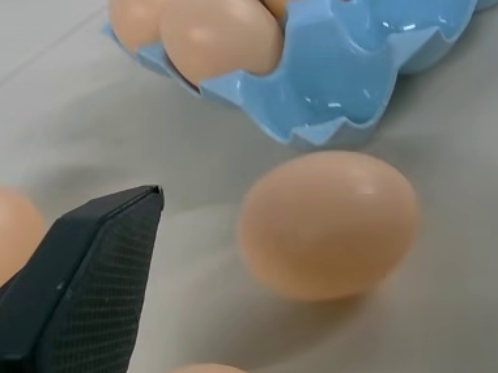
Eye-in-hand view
Swinging the camera right or left: which one points it more away from the carton at pixel x=340, y=67?
A. left
B. right
A
Which way does the carton at pixel x=340, y=67 travel if it's shoved inward, toward the photo's middle, right or left?
A. right
B. left
B
